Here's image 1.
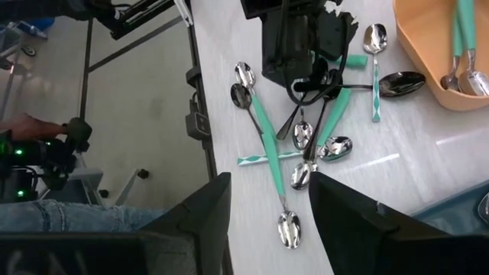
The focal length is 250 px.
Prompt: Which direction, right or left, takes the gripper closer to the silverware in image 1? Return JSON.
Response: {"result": "right"}

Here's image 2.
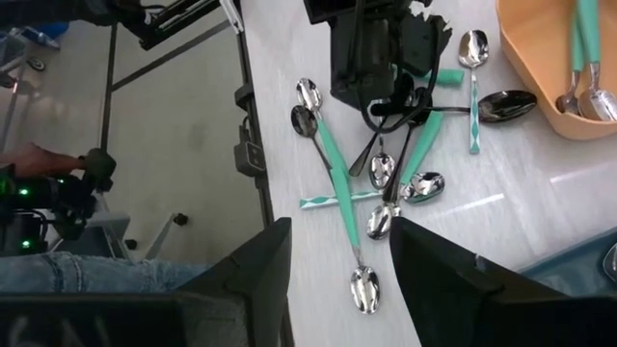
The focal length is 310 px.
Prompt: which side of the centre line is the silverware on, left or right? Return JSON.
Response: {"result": "right"}

